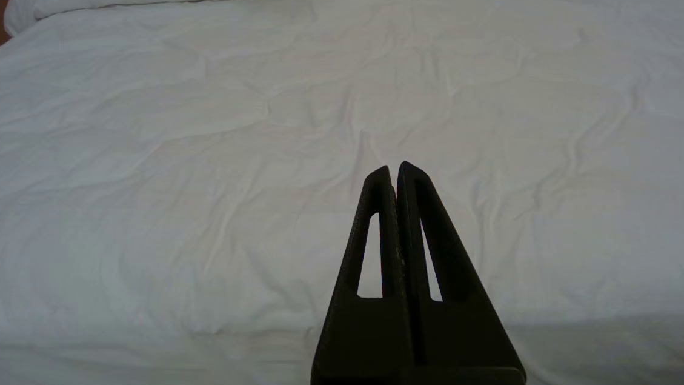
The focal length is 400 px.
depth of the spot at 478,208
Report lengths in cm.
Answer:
Approx. 45.8cm.
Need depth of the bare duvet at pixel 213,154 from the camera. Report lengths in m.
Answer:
Approx. 0.560m.
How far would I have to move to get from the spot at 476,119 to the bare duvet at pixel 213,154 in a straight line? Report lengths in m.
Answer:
Approx. 0.393m.
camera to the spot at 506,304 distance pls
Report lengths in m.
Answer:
Approx. 0.388m.
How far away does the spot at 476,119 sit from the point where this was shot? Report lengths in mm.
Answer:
Approx. 595mm.
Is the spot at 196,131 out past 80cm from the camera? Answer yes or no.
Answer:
No.
